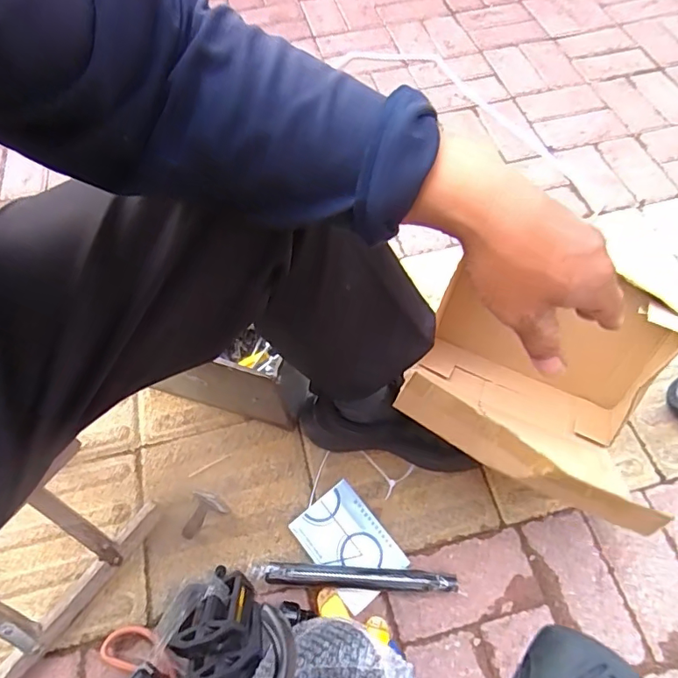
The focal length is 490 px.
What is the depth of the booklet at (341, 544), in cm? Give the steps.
Endpoints: (309, 506), (378, 595)
True size: about 15.4 cm
Size in the image = sqrt((378 - 309)^2 + (595 - 506)^2) = 113 px
Distance = focal length * true size / size in the image = 490 * 15.4 / 113 = 66.8 cm
